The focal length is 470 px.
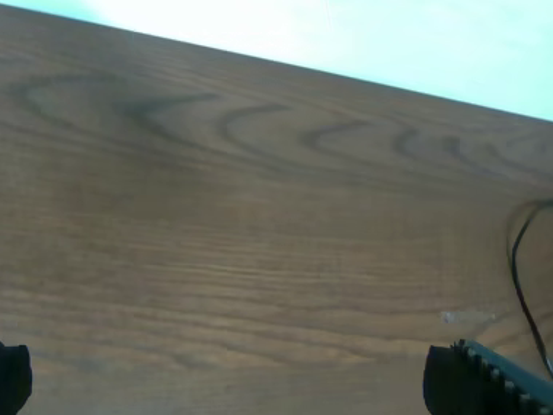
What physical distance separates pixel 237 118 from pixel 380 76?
0.734 ft

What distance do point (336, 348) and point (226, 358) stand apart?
117 mm

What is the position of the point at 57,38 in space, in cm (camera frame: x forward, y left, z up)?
(45.8, 22.3, 17.2)

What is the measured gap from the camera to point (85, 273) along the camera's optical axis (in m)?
0.391

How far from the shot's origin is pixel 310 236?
0.510 m

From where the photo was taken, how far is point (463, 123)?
697 mm

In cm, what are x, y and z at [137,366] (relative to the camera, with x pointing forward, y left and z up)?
(38.4, 11.6, -13.2)

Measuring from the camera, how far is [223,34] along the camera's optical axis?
1.725 ft

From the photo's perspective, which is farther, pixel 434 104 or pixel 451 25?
pixel 434 104

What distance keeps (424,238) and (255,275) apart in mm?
231

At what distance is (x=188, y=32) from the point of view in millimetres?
516

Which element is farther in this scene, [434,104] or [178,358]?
[434,104]

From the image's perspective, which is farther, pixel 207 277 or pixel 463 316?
pixel 463 316

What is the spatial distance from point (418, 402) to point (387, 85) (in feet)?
1.301

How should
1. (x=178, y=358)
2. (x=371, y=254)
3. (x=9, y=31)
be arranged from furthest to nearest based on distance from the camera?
(x=371, y=254), (x=9, y=31), (x=178, y=358)

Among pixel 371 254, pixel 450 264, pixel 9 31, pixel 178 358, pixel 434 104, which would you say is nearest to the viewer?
pixel 178 358

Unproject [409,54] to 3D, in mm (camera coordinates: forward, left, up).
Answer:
(600, -163, 189)

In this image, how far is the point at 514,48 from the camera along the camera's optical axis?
24.10 inches

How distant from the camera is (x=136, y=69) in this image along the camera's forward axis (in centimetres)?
48.7

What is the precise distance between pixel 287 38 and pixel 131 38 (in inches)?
6.95

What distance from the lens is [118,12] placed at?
47.6cm

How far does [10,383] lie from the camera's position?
9.6 cm

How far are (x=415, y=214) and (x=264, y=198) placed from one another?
202 millimetres
